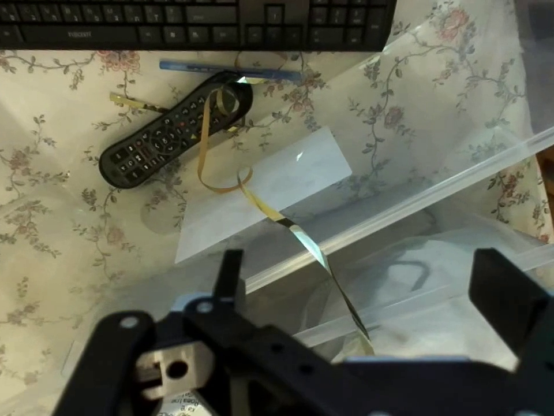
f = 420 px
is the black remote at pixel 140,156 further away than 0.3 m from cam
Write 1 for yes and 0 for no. 1
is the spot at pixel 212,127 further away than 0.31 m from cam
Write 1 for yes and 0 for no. 1
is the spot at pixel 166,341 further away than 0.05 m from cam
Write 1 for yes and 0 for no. 1
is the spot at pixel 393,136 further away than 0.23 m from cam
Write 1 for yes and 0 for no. 1
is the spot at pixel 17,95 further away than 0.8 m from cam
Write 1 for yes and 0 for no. 0
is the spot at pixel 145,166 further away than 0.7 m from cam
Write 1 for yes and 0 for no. 0
